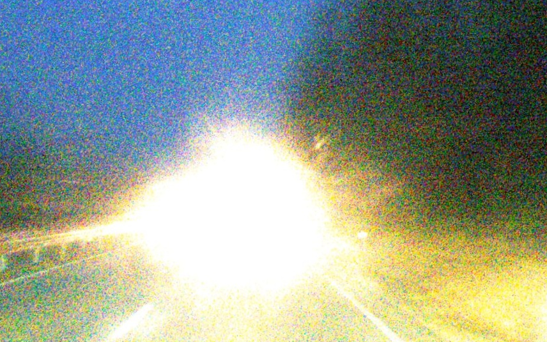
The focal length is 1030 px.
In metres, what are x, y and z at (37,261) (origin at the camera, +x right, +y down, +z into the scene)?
(-6.56, 2.40, 28.64)

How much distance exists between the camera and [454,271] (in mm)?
19566

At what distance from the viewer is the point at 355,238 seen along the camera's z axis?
4029cm

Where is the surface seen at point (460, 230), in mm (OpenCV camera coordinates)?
(4970, 1499, 27314)

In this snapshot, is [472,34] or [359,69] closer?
[472,34]

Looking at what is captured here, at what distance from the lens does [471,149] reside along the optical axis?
32.5m

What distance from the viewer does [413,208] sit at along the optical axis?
41.7 m

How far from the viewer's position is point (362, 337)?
12.4 m

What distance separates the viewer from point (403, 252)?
93.5ft

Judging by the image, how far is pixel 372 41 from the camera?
43.7 metres

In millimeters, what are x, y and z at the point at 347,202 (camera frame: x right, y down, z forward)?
(4548, 1867, 62849)

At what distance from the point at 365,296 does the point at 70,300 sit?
5.12 m

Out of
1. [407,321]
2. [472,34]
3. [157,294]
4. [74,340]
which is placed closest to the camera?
[74,340]

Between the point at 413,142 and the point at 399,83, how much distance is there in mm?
2565

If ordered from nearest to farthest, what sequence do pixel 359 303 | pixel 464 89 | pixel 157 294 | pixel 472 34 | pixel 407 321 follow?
pixel 407 321, pixel 359 303, pixel 157 294, pixel 472 34, pixel 464 89

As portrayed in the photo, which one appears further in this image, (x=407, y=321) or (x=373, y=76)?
(x=373, y=76)

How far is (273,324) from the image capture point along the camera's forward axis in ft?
45.9

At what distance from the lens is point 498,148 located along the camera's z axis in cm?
3015

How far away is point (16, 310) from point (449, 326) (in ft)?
21.8

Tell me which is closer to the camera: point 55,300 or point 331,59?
point 55,300

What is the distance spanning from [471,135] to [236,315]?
1969cm

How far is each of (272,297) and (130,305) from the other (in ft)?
10.7

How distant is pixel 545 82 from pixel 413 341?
13562mm
